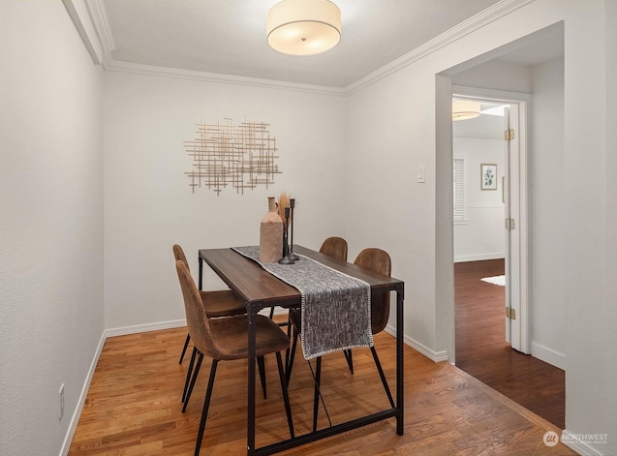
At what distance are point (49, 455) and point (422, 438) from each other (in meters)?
1.69

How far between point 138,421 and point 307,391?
0.97 meters

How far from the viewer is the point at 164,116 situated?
342 cm

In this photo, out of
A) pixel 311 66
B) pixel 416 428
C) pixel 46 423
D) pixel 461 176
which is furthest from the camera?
pixel 461 176

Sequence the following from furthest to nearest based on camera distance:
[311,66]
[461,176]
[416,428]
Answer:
1. [461,176]
2. [311,66]
3. [416,428]

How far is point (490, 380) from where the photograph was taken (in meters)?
2.77

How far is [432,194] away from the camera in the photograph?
2.86 metres

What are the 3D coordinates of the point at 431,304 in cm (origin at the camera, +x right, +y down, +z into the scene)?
(95, 59, 292)

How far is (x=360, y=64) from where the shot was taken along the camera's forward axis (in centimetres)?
329

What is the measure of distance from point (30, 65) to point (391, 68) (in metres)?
2.66

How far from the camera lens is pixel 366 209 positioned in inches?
149

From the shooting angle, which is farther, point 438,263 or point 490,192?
point 490,192

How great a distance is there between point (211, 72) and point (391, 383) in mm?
3013

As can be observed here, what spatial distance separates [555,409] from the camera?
240 cm

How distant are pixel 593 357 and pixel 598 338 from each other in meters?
0.10

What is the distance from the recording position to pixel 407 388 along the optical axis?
8.00ft

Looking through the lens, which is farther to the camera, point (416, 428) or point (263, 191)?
point (263, 191)

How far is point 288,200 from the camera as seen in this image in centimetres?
237

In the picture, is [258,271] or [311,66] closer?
[258,271]

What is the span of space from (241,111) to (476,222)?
5703mm

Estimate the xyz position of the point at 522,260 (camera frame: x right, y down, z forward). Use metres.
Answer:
(1.83, 0.28, 3.24)

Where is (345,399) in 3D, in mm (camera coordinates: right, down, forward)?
(222, 1035, 2289)

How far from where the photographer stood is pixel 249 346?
5.51ft
